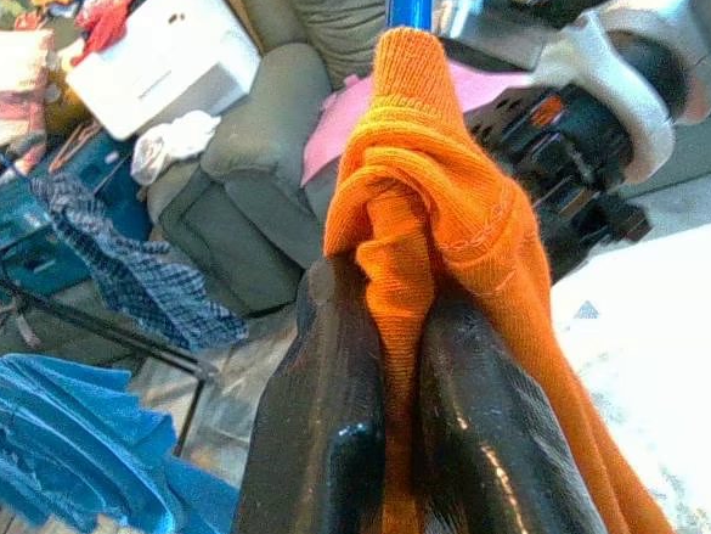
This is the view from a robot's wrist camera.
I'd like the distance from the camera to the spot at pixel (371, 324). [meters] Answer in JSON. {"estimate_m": 0.070}
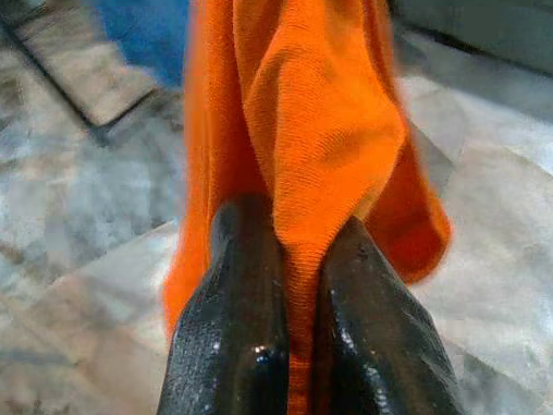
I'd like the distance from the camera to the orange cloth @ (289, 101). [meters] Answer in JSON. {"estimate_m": 0.074}
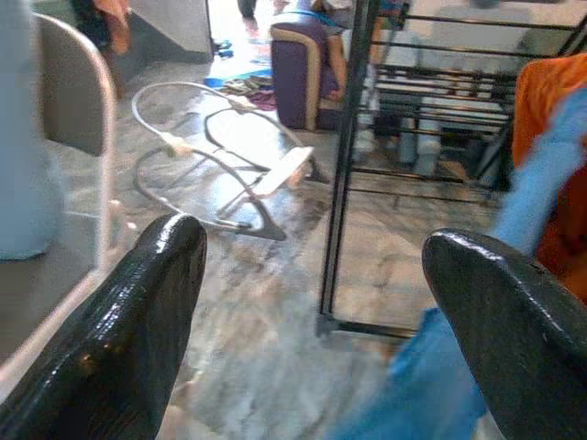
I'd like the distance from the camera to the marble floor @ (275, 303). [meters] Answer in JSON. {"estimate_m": 1.016}
